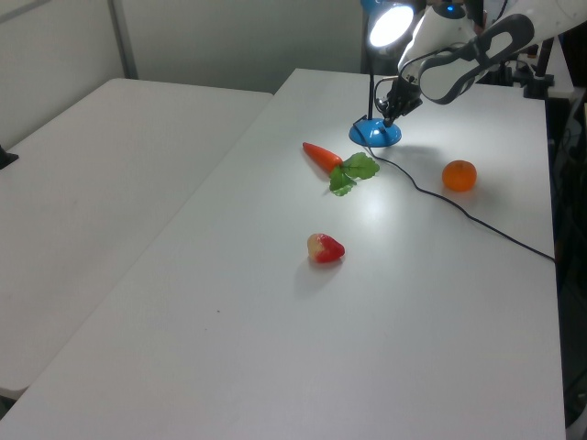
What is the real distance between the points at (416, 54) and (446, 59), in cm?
13.5
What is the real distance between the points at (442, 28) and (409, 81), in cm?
14.4
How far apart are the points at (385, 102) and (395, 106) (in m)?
0.029
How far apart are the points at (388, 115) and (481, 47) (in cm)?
37.7
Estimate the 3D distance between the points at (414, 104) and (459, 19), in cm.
28.5
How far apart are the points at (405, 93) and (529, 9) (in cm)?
36.8
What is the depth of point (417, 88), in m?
1.284
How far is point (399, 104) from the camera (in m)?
1.348
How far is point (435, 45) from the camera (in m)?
1.170
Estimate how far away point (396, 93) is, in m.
1.314
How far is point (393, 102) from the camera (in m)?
1.344
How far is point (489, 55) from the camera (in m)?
1.027
